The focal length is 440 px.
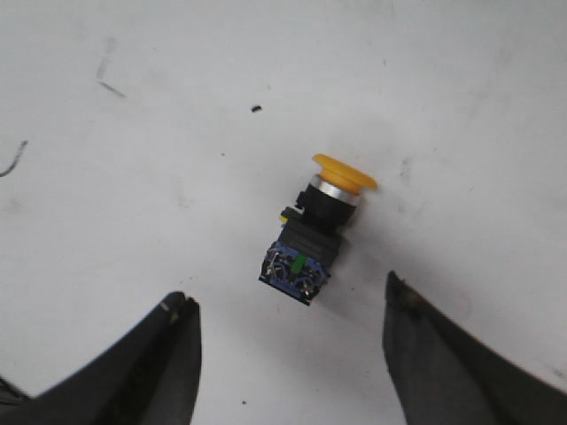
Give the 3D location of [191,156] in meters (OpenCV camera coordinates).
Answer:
(-0.053, -0.028, 0.262)

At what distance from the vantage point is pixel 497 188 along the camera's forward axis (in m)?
0.248

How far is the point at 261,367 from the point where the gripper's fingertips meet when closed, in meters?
0.168

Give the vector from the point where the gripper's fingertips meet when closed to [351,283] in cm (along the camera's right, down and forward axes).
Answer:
(3.9, 1.7, 14.4)

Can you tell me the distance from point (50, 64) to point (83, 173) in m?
0.068

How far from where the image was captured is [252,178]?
26.0 cm

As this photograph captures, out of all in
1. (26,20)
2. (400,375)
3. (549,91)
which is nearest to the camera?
(400,375)

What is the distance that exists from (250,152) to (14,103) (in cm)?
14.7

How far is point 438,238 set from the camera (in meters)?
0.254

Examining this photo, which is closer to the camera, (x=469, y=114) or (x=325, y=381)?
(x=469, y=114)

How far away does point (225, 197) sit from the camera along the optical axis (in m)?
0.262

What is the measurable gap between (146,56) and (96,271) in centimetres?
13.4

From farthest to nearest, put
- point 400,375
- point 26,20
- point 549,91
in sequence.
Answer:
point 26,20 → point 549,91 → point 400,375

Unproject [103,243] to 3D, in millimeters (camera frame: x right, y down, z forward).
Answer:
(-109, 25, 270)

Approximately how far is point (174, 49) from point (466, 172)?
7.19 inches

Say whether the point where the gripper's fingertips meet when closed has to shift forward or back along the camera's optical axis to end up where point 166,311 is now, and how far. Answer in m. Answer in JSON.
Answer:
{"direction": "back", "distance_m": 0.018}

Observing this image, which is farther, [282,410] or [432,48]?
[282,410]

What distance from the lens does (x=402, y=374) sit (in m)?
0.101

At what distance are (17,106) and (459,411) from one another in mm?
288

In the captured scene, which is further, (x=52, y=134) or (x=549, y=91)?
(x=52, y=134)

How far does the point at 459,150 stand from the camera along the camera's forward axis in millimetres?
248

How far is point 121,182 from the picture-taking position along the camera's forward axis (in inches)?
10.48

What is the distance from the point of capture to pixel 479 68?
0.243 metres

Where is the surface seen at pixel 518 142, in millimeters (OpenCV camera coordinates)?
(132, -33, 245)

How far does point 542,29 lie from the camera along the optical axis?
23.7 centimetres

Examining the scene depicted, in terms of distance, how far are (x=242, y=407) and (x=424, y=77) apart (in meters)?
0.225

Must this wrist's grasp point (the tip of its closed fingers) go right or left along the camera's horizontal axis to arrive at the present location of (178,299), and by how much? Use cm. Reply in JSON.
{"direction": "left", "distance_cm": 2.8}
